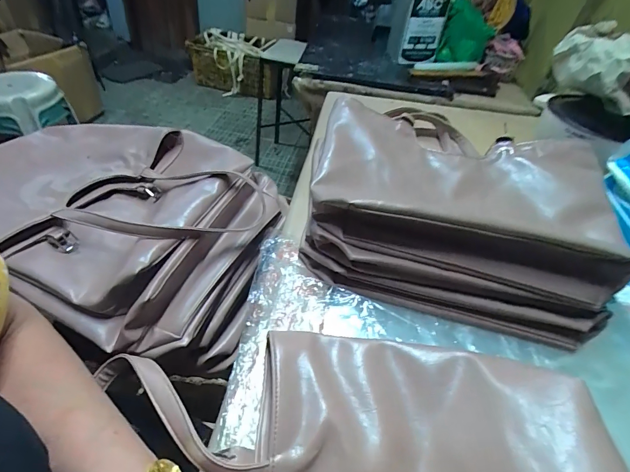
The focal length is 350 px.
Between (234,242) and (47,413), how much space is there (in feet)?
1.045

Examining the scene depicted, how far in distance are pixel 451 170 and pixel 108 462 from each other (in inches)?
20.61

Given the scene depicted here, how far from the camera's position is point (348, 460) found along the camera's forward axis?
0.923ft

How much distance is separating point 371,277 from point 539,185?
0.299 meters

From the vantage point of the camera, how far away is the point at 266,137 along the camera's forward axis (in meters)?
2.397

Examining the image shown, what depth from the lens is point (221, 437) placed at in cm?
30.4

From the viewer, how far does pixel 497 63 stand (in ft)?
4.198

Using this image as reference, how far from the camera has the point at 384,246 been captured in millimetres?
405

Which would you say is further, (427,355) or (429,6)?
(429,6)

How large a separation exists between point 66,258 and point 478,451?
0.521m

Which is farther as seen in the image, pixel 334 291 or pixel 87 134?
pixel 87 134

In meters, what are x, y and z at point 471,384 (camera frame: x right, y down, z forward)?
(0.138, 0.132, 0.320)

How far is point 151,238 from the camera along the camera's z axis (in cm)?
46.2

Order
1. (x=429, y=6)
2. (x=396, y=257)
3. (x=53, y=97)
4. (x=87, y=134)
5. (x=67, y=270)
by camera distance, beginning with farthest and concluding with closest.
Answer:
(x=53, y=97) → (x=429, y=6) → (x=87, y=134) → (x=67, y=270) → (x=396, y=257)

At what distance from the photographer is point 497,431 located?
0.940 feet

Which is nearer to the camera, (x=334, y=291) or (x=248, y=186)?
(x=334, y=291)

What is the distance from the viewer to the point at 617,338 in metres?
0.437

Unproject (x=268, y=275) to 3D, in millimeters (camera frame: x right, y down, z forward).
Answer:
(-58, 48, 427)

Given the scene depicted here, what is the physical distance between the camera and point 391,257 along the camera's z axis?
40.3 centimetres

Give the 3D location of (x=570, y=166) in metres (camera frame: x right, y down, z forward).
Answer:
(0.372, -0.102, 0.537)

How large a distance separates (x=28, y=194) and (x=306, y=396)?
533 millimetres

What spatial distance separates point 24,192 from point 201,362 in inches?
15.28

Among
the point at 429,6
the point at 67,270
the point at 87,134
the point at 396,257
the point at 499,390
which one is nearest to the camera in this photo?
the point at 499,390
